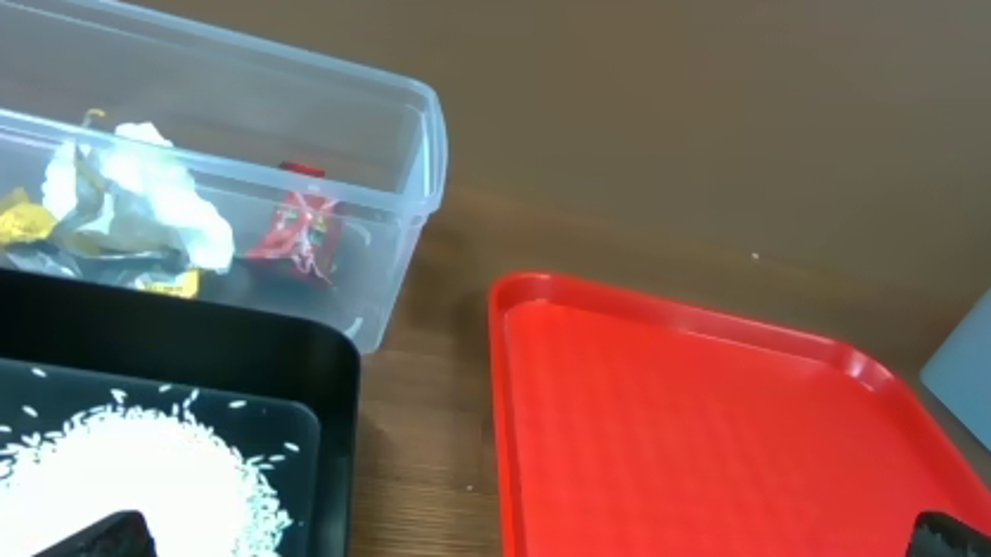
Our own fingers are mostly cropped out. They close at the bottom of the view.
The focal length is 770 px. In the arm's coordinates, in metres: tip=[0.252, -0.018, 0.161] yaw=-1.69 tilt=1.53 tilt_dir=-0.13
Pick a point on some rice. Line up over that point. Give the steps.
Rice: at (133, 458)
Going straight down, the gripper lands: below the picture
Error right in the picture ≈ -0.110 m
Error up in the picture ≈ 0.158 m
Picture right, in the arm's axes = (cos(yaw), sin(yaw)) = (cos(-1.69), sin(-1.69)) = (-0.119, -0.993)
Picture up, in the arm's axes = (-sin(yaw), cos(yaw)) = (0.993, -0.119)
Move = error right * picture right + error up * picture up = -0.110 * (-0.119, -0.993) + 0.158 * (0.993, -0.119) = (0.170, 0.090) m
Target = tip + move = (0.252, -0.018) + (0.170, 0.090) = (0.422, 0.072) m
Distance to move = sqrt(0.170^2 + 0.090^2) = 0.192 m
Already lined up (within 0.02 m)? 0.192 >= 0.02, so no
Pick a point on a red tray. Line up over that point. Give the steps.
Red tray: at (729, 458)
Going straight down, the gripper lands: below the picture
Error right in the picture ≈ 0.163 m
Error up in the picture ≈ 0.253 m
Picture right, in the arm's axes = (cos(yaw), sin(yaw)) = (cos(-1.69), sin(-1.69)) = (-0.119, -0.993)
Picture up, in the arm's axes = (-sin(yaw), cos(yaw)) = (0.993, -0.119)
Move = error right * picture right + error up * picture up = 0.163 * (-0.119, -0.993) + 0.253 * (0.993, -0.119) = (0.232, -0.192) m
Target = tip + move = (0.252, -0.018) + (0.232, -0.192) = (0.484, -0.210) m
Distance to move = sqrt(0.232^2 + (-0.192)^2) = 0.301 m
Already lined up (within 0.02 m)? 0.301 >= 0.02, so no
